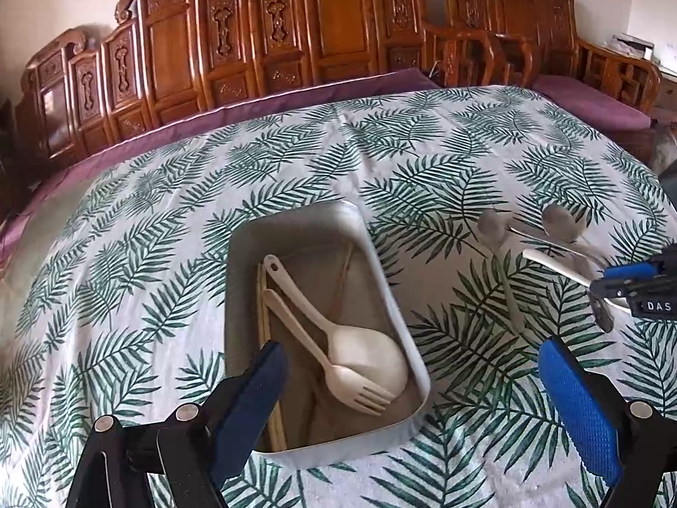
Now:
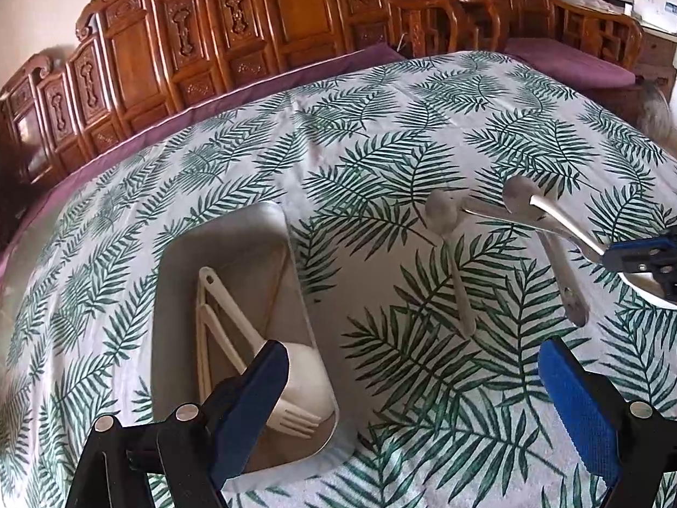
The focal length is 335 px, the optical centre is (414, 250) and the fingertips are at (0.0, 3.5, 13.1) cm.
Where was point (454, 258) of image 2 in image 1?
[503, 269]
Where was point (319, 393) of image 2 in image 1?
[396, 373]
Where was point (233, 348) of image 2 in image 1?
[305, 331]
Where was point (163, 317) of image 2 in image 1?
[232, 296]
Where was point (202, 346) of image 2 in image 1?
[265, 329]
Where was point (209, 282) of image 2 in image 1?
[273, 270]
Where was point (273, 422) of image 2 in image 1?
[347, 398]
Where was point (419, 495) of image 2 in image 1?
[479, 467]
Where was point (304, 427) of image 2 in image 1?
[377, 405]
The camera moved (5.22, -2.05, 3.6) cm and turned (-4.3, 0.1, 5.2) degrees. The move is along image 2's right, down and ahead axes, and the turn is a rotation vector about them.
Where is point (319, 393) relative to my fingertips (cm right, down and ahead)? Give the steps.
In image 1: (396, 373)
Lens distortion: too large to triangulate
Depth by eye ≈ 19.0 cm
Right of the camera ≈ -5.9 cm
Down from the camera ≈ 8.9 cm
Offset = (right, down, depth) - fingertips = (-5.9, 8.9, 19.0) - (0.0, 3.5, 13.1) = (-5.9, 5.4, 5.9) cm
Between the fingers? no
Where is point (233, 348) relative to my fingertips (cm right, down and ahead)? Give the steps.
In image 1: (305, 331)
Lens distortion: too large to triangulate
Depth by eye ≈ 21.1 cm
Right of the camera ≈ -13.2 cm
Down from the camera ≈ 7.1 cm
Offset = (right, down, depth) - fingertips = (-13.2, 7.1, 21.1) - (0.0, 3.5, 13.1) = (-13.2, 3.6, 8.0) cm
Between the fingers? no
